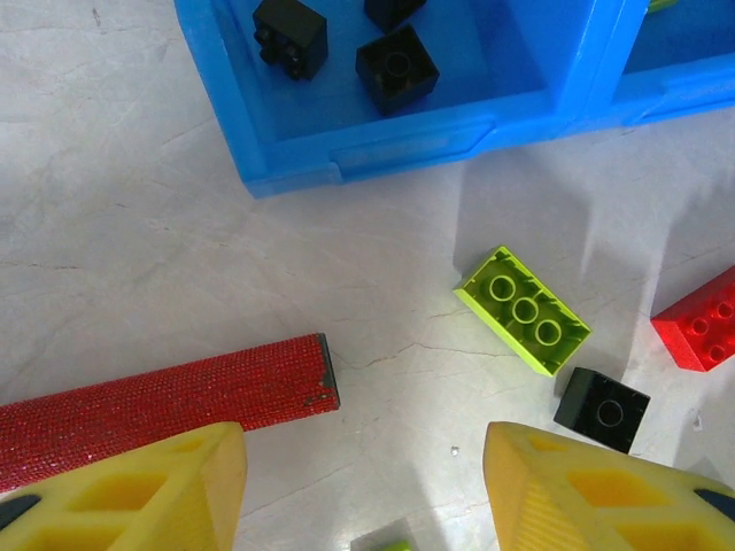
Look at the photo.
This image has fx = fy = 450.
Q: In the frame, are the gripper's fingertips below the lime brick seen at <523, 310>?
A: yes
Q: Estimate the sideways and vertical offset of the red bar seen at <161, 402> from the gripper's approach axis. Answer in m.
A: left by 0.090 m, down by 0.066 m
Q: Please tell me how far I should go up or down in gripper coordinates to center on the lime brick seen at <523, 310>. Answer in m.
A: down by 0.044 m
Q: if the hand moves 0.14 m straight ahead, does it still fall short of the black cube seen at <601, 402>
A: no
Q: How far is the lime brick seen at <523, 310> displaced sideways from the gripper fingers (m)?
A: right by 0.083 m
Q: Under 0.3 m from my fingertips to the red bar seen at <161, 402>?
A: yes
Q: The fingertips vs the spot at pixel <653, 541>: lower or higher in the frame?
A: higher
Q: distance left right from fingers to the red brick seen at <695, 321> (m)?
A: right by 0.170 m
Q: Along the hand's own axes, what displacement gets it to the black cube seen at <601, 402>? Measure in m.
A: right by 0.119 m, down by 0.081 m, forward by 0.104 m
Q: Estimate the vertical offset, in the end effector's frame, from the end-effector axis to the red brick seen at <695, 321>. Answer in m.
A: down by 0.048 m
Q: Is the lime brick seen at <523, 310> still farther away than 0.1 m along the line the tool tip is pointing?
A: yes
